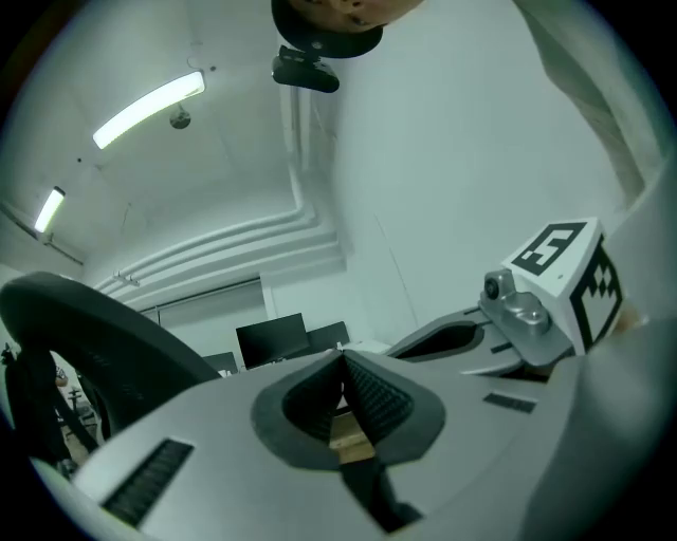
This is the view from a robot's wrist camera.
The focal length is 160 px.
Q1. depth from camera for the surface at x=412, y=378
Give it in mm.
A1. 65

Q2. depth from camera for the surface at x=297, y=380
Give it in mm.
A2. 67

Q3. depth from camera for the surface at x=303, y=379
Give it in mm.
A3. 68

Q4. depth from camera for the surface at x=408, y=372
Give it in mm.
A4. 71

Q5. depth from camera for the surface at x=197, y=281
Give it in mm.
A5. 1421

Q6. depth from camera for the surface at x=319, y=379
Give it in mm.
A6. 78

